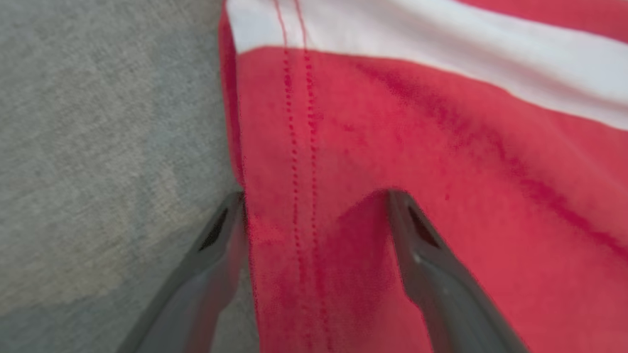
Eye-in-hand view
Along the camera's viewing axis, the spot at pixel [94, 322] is 10.5 centimeters out.
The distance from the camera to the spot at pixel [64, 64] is 10.2 centimeters.
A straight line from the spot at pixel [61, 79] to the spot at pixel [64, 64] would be 0.5 centimeters long.
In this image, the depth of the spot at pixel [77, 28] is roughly 10.2 centimeters.
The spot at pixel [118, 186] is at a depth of 10.5 centimeters.
